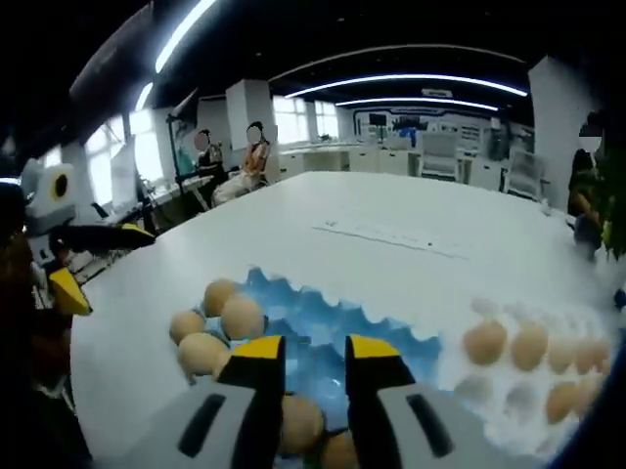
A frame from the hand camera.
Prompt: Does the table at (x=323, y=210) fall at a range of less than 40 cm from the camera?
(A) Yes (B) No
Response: B

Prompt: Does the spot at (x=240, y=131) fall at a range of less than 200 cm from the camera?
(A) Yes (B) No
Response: B

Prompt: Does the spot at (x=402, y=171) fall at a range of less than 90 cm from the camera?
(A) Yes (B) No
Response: B

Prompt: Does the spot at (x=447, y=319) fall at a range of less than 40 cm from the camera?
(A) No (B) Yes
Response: B

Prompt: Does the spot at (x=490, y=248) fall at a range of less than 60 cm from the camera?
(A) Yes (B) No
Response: A

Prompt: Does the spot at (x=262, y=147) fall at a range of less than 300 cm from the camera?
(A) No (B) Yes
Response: B

